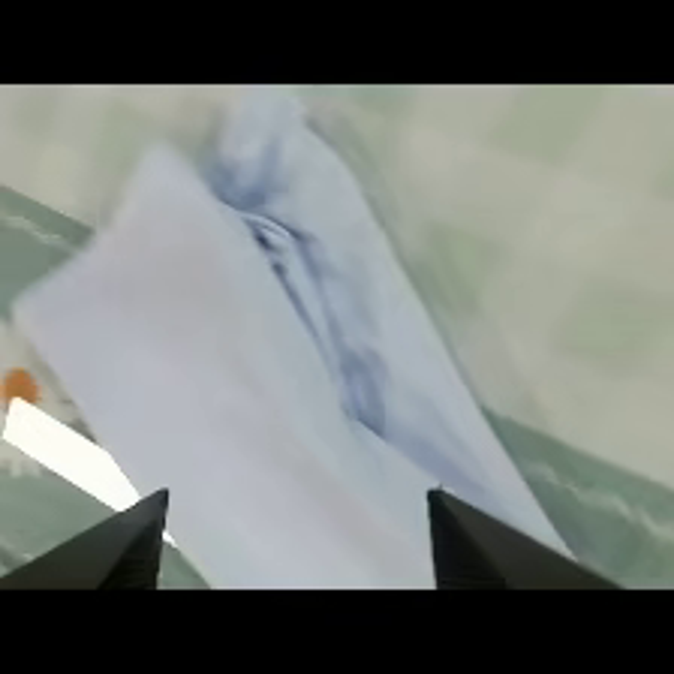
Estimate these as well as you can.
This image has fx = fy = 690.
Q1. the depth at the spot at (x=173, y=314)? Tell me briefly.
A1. I'd estimate 0.421 m.

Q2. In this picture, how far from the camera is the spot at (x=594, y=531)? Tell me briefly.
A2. Around 0.322 m.

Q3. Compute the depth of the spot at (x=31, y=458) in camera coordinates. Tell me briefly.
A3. The camera is 0.520 m from the spot at (x=31, y=458).

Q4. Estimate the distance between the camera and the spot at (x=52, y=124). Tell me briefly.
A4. Estimated at 0.453 m.

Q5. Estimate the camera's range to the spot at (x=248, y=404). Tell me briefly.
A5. About 0.401 m from the camera.

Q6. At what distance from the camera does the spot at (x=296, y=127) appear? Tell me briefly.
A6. The camera is 0.365 m from the spot at (x=296, y=127).

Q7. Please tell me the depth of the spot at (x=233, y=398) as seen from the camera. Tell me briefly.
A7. It's 0.407 m away.

